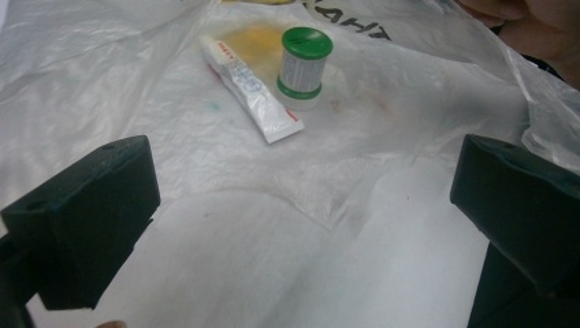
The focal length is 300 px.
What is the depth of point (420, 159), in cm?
24.3
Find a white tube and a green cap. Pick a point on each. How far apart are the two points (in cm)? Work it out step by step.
White tube: pixel (278, 123), depth ≈ 23.4 cm
Green cap: pixel (307, 43), depth ≈ 22.7 cm
Offset in the image plane ≈ 6.5 cm
Depth offset = 23.4 - 22.7 = 0.7 cm
Distance = √(offset in the image plane² + depth offset²) = √(6.5² + 0.7²) = 6.5 cm
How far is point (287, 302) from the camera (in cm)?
16.3
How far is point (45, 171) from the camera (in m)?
0.185
